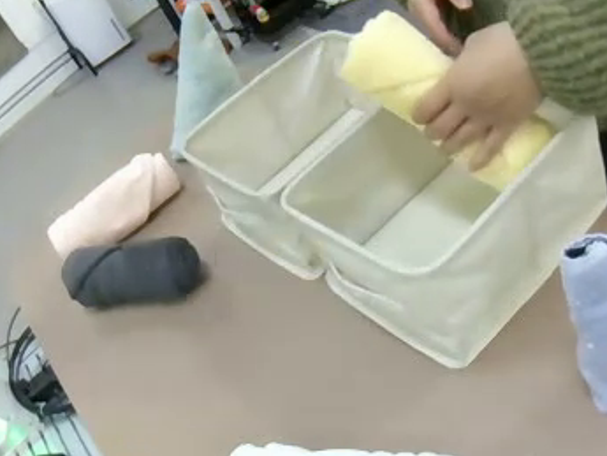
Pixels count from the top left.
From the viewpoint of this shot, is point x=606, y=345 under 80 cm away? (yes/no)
yes
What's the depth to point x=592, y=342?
44.9 cm
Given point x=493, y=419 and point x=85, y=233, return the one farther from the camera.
point x=85, y=233
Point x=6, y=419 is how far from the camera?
98.2 cm
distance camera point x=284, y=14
326.9 cm
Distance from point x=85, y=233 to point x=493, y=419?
65.7 cm
